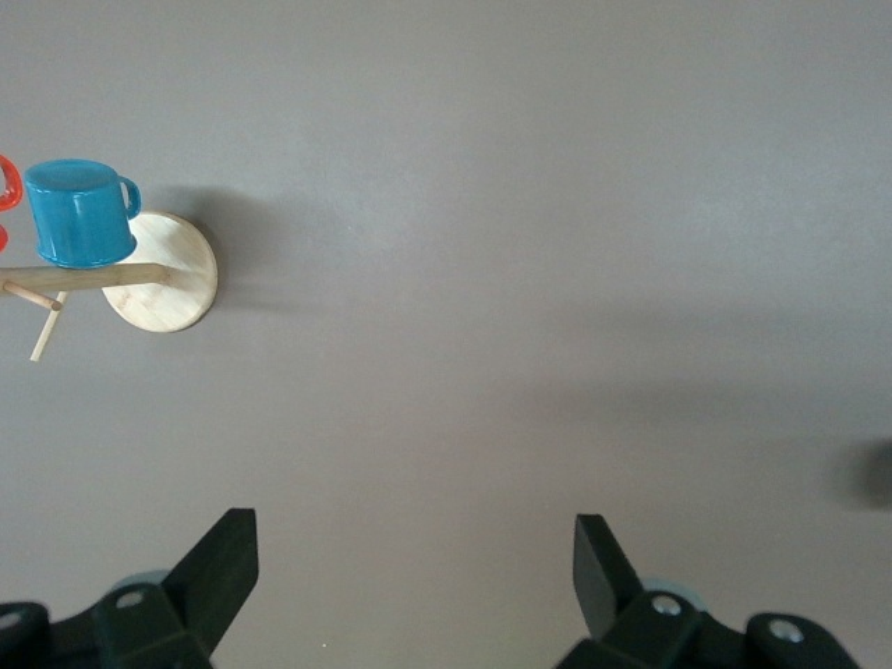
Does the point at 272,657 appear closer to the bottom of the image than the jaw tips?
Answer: yes
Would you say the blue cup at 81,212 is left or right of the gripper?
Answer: left
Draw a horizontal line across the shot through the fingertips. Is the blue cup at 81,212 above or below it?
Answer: above
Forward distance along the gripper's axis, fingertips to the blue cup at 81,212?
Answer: around 28.4 cm
